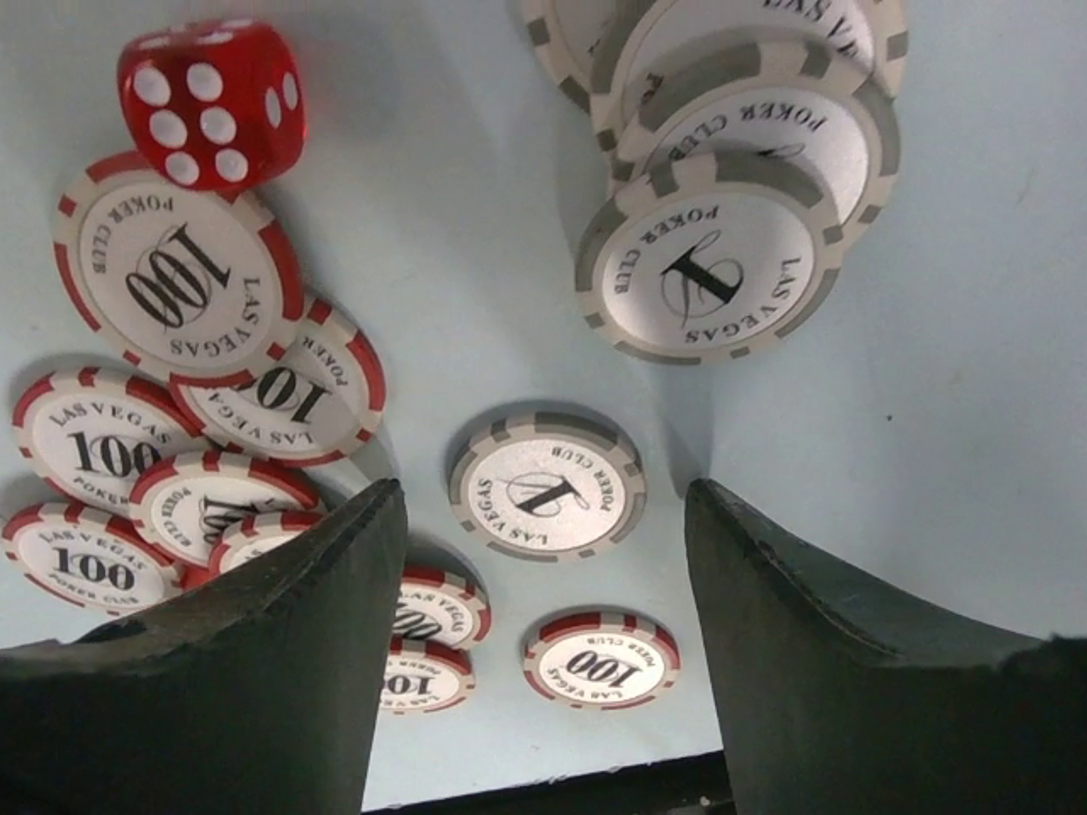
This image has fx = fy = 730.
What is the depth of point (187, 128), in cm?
9.0
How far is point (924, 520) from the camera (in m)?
0.154
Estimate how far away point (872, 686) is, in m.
0.061
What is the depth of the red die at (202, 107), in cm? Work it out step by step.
True span ≈ 2.2 cm
Opposite edges: (126, 119), (299, 93)
Apparent span = sqrt((299 - 126)^2 + (119 - 93)^2) = 175 px
Distance from the camera = focal length * true span / apparent span = 730 * 2.2 / 175 = 9.2 cm
